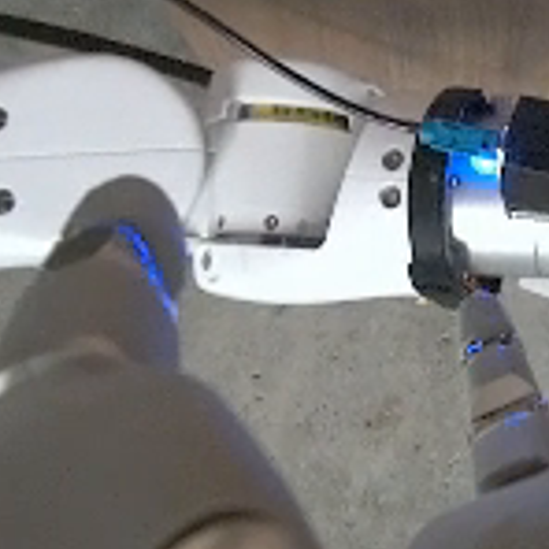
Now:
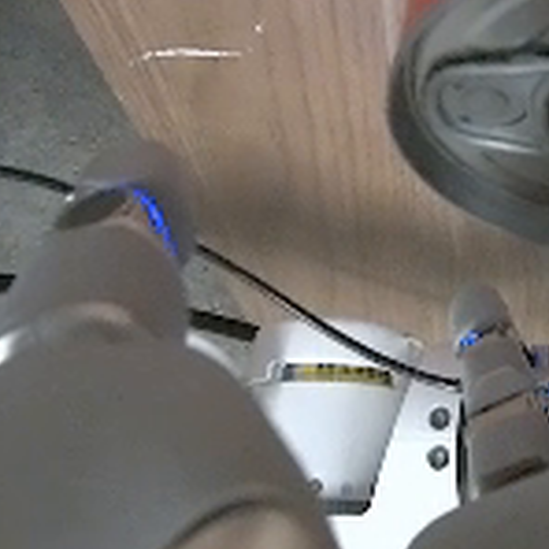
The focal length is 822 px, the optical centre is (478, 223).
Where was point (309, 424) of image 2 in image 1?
[262, 162]
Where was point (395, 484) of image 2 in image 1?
[348, 221]
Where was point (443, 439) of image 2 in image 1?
[395, 180]
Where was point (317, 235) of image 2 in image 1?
out of view
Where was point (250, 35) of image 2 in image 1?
out of view
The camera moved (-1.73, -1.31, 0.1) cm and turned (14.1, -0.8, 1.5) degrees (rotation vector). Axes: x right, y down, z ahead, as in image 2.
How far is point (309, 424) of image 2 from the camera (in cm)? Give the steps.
Same point in image 1: (262, 162)
Lens distortion: small, but non-square pixels can throw off triangulation
Depth by eye ~ 35.6 cm
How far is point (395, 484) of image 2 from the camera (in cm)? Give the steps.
Same point in image 1: (348, 221)
Lens distortion: small, but non-square pixels can throw off triangulation
Depth by eye ~ 35.5 cm
